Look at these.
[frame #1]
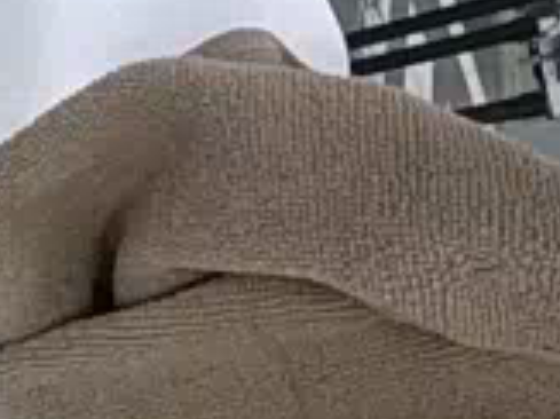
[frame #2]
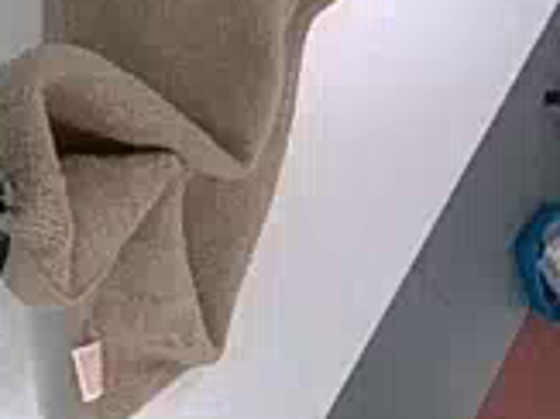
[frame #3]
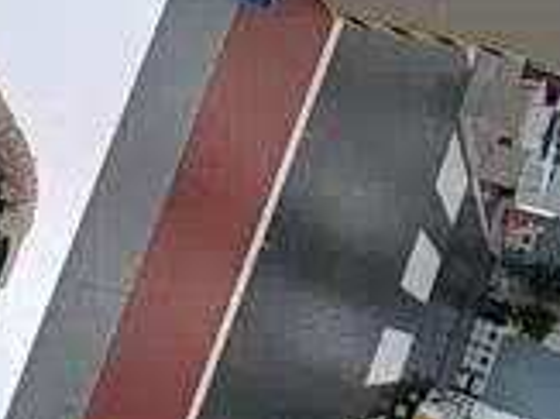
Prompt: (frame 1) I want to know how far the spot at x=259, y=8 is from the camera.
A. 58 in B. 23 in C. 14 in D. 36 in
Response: B

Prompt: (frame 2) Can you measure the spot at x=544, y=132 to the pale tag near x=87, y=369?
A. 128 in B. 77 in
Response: B

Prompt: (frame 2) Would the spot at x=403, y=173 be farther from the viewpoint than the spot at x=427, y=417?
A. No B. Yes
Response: A

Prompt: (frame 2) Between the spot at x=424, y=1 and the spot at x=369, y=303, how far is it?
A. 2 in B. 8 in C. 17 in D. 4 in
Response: B

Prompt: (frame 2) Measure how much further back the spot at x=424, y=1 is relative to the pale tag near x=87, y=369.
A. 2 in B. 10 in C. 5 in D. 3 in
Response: C

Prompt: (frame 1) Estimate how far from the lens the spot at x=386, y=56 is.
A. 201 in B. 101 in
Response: B

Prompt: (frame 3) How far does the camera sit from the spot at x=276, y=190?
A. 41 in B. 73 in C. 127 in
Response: C

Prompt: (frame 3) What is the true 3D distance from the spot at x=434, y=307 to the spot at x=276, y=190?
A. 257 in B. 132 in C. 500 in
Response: A

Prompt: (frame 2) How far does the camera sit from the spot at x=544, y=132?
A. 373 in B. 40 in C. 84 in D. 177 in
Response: C

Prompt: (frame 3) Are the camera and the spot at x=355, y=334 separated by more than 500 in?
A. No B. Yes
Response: A

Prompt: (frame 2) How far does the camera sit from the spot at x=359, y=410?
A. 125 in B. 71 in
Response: B

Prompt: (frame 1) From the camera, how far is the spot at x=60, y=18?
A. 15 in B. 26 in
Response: A

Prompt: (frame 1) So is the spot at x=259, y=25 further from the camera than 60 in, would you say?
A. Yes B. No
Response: B

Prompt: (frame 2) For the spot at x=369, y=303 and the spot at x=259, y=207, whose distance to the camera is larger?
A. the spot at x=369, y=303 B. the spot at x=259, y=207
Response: A

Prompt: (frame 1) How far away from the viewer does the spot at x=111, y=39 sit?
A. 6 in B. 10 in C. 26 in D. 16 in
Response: D

